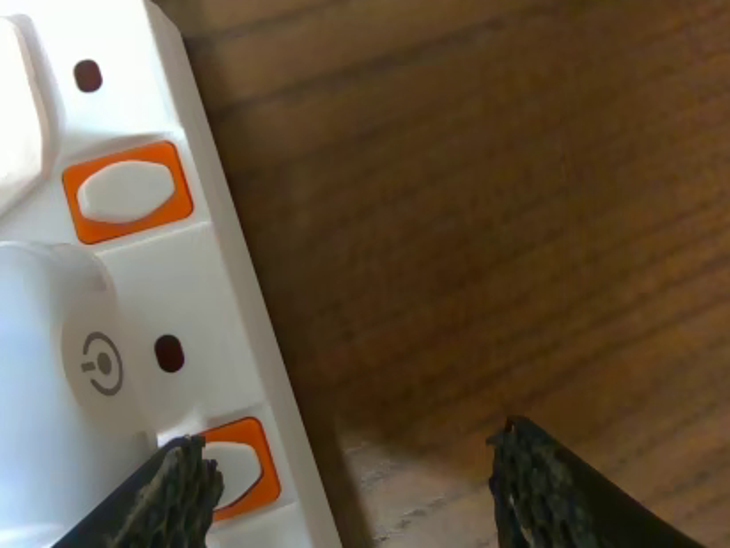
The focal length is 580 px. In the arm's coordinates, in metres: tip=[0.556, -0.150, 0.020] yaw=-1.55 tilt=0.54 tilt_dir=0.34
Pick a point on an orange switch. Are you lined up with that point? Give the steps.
Orange switch: pixel (123, 180)
Spot straight below the gripper: (351, 444)
Error right in the image ≈ -0.039 m
Error up in the image ≈ 0.053 m
Image right, in the arm's axes = (cos(yaw), sin(yaw)) = (cos(-1.55), sin(-1.55)) = (0.021, -1.000)
Image up, in the arm's axes = (-sin(yaw), cos(yaw)) = (1.000, 0.021)
Move = error right · image right + error up · image up = -0.039 · (0.021, -1.000) + 0.053 · (1.000, 0.021) = (0.052, 0.040) m
New position = tip + move = (0.556, -0.150) + (0.052, 0.040) = (0.608, -0.110) m
Length of the move = √(0.052² + 0.040²) = 0.066 m
Lined up (within 0.02 m)? 0.066 ≥ 0.02, so no
